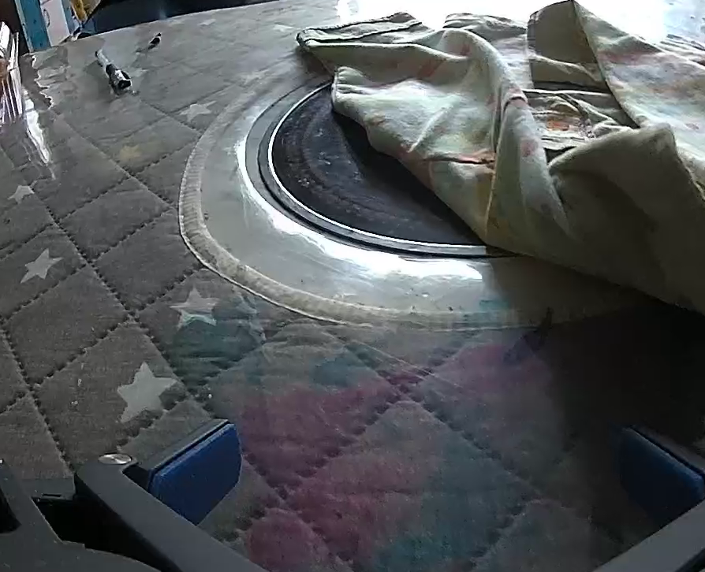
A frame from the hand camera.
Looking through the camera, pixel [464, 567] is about 140 mm away.
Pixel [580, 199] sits 180 mm from the camera.
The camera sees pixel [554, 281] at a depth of 215 mm.
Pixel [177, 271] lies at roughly 249 mm from the camera.
